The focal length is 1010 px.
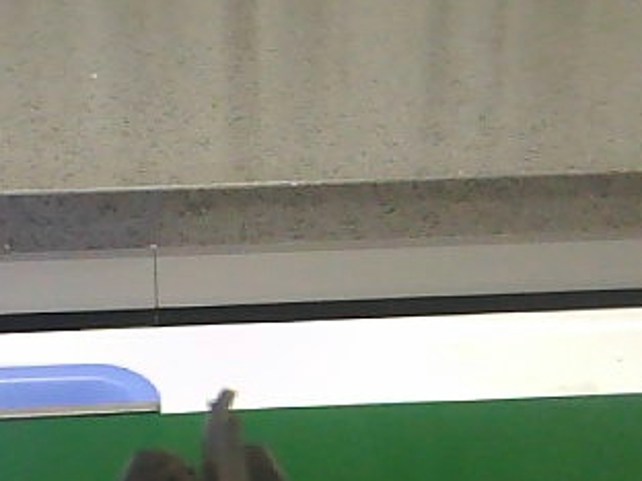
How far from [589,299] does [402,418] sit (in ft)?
0.83

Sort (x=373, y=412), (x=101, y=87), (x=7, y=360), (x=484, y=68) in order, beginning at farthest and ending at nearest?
1. (x=484, y=68)
2. (x=101, y=87)
3. (x=7, y=360)
4. (x=373, y=412)

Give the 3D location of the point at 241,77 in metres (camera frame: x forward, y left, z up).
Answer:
(0.732, 0.057, 0.118)

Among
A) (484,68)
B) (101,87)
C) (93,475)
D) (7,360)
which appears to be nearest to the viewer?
(93,475)

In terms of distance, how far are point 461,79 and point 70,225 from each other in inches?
12.27

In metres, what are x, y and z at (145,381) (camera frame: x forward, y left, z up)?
(0.505, 0.089, -0.072)

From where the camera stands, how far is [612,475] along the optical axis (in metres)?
0.41

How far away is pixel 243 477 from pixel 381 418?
13.09 inches

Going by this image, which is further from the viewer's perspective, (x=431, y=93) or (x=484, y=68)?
(x=484, y=68)

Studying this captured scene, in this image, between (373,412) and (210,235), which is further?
(210,235)

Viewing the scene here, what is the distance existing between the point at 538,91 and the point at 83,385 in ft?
1.24

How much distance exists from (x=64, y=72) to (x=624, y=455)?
488mm

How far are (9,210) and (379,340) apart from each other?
9.07 inches

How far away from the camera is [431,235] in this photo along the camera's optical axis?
60.6 cm

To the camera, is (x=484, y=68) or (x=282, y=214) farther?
(x=484, y=68)

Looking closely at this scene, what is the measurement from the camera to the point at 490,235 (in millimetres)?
611

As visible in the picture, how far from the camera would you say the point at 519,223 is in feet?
2.00

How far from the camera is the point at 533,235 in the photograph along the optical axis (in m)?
0.61

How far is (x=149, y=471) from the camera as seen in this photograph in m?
0.10

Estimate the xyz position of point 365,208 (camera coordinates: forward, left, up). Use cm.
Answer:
(58.9, -2.5, 1.8)

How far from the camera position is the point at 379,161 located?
60.4cm

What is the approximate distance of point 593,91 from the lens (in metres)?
0.71

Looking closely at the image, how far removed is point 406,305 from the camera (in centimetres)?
63.2
